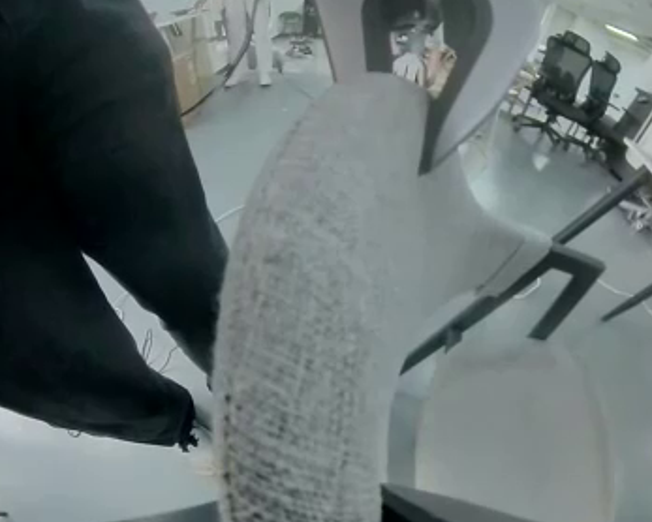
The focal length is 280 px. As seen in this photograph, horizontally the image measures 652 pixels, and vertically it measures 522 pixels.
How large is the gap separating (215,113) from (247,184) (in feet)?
4.137

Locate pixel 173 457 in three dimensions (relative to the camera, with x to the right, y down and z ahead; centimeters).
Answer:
(-50.5, 58.7, 69.2)

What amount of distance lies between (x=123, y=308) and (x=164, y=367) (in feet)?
1.182

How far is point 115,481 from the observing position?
61.6 cm

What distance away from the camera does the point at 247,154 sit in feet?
6.004

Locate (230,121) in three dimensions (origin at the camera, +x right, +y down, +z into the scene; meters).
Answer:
(-0.756, -1.139, 2.226)

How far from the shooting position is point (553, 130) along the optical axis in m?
2.680

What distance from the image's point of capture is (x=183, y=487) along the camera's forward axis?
24.89 inches

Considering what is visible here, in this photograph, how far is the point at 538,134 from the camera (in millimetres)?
2882

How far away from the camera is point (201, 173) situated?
169.4cm

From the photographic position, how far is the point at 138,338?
953 millimetres

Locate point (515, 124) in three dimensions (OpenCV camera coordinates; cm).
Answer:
(211.2, -170.1, 288.0)

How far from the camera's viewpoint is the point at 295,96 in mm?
2605

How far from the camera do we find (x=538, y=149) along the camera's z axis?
2529 millimetres
